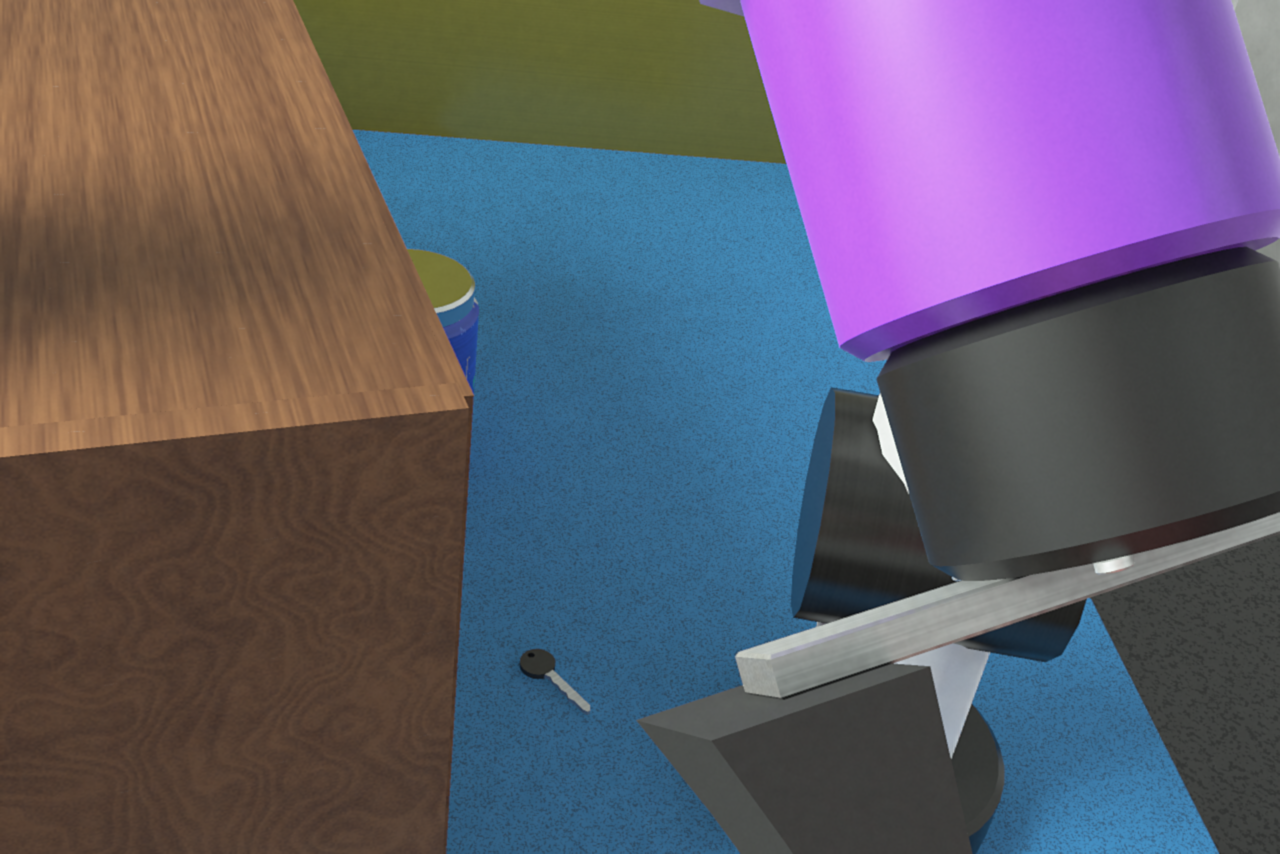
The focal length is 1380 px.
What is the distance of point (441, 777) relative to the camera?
0.52m

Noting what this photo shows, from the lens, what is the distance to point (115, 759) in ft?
1.50

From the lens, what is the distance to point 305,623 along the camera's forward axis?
45.1 cm

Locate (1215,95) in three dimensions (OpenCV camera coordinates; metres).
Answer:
(0.073, -0.042, 0.176)

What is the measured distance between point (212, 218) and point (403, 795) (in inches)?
8.86

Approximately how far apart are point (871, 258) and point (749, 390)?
815 mm

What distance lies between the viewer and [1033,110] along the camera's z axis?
172 millimetres

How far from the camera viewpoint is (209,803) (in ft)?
1.59

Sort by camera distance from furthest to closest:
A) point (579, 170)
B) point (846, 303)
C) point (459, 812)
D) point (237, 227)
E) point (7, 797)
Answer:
point (579, 170)
point (459, 812)
point (237, 227)
point (7, 797)
point (846, 303)

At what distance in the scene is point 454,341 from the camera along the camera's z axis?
83.4 cm

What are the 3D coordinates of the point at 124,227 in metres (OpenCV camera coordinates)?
(-0.183, -0.071, 0.490)

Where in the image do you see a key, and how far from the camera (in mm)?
[546, 670], 742 mm

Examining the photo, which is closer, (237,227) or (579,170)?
(237,227)

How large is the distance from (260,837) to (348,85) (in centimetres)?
89.9

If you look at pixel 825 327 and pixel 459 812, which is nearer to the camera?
pixel 459 812

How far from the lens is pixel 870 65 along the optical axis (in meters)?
0.18

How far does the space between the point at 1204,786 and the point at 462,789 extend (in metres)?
1.47

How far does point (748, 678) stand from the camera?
0.610 feet
